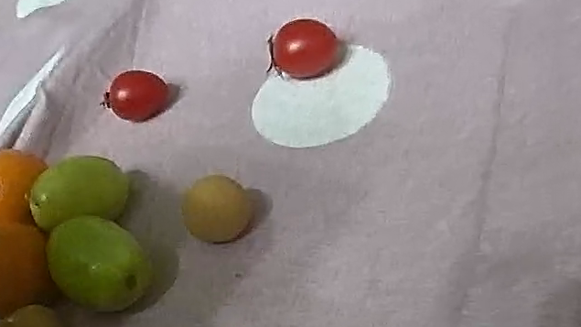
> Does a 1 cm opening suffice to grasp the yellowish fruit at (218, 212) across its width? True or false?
false
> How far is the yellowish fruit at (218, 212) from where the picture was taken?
21.3 cm from the camera.
